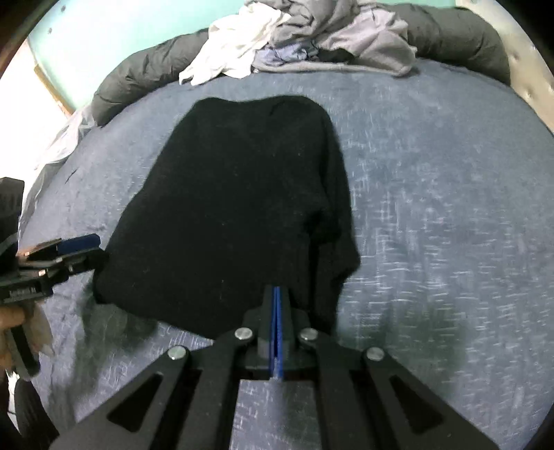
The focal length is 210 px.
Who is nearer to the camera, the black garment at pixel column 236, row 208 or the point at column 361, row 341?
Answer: the point at column 361, row 341
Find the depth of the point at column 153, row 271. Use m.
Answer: 0.144 metres
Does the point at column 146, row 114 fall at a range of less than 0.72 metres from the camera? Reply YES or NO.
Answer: YES
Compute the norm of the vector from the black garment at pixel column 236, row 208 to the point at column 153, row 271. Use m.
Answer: 0.083 metres
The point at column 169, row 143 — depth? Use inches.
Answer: 9.2 inches
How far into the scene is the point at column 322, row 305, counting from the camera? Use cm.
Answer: 12.6 centimetres
